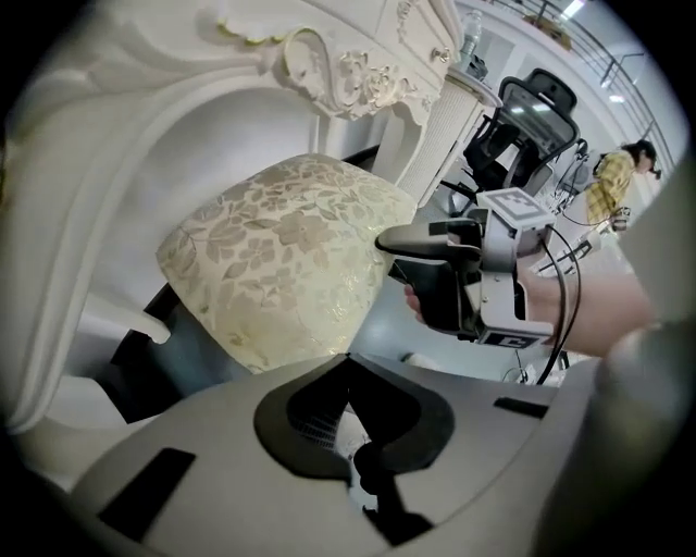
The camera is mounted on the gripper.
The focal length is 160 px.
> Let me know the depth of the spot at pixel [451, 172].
Approx. 161.1 centimetres
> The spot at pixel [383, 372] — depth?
Approx. 7.9 centimetres
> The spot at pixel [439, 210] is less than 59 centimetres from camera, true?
No
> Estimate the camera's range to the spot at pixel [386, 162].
Approx. 82.3 centimetres
